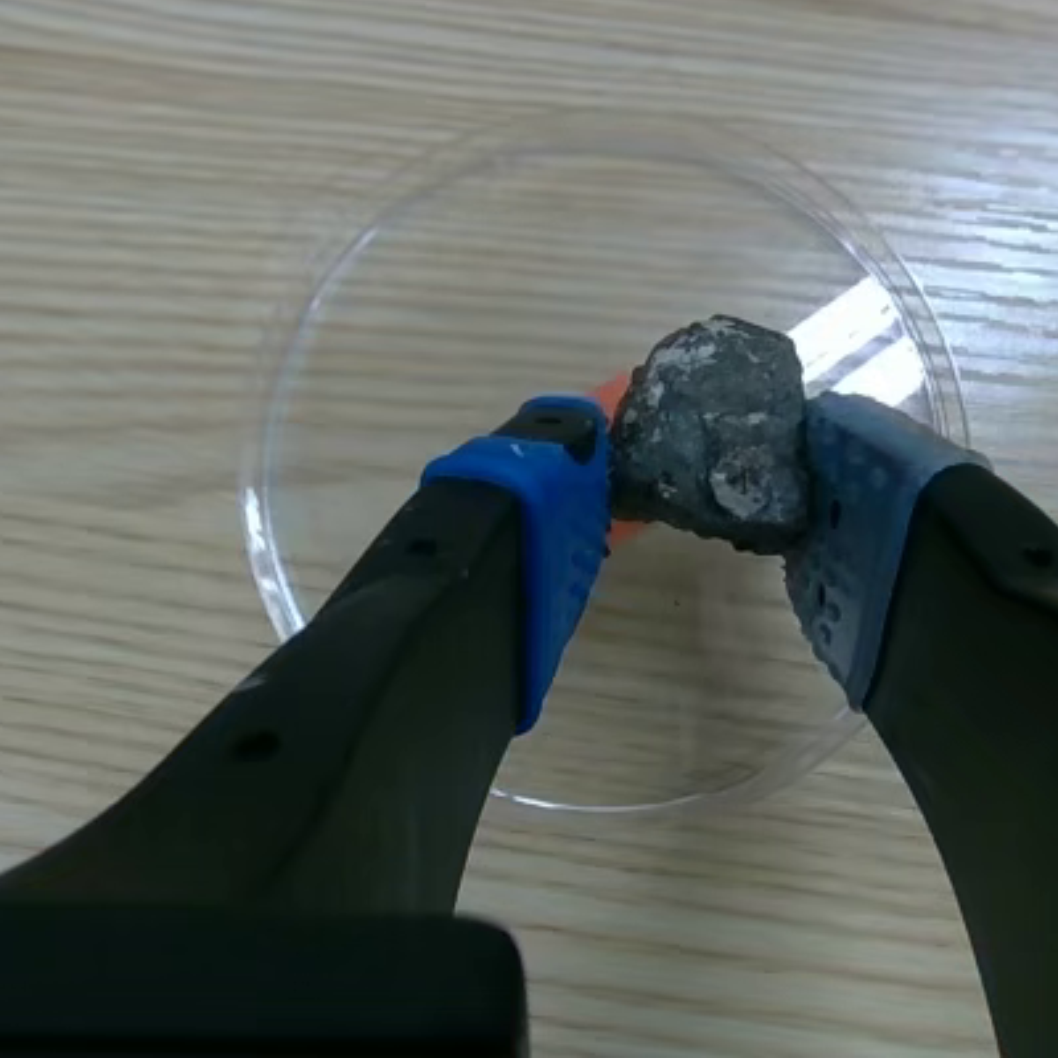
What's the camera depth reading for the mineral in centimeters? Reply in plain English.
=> 13.4 cm from the camera.
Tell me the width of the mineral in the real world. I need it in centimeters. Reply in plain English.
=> Just about 2.5 cm.
